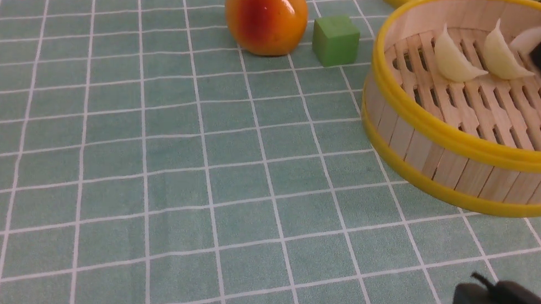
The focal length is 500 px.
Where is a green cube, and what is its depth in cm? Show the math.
Pixel: (336, 33)
Edge pixels: (336, 16), (336, 65)
Apparent size = 65 − 16 = 49 px
Real size ≈ 4.8 cm
Distance = focal length × real size ÷ apparent size = 500 × 4.8 ÷ 49 = 49.0 cm
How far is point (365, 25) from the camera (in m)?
0.55
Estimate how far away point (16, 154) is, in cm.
40.7
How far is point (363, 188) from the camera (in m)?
0.40
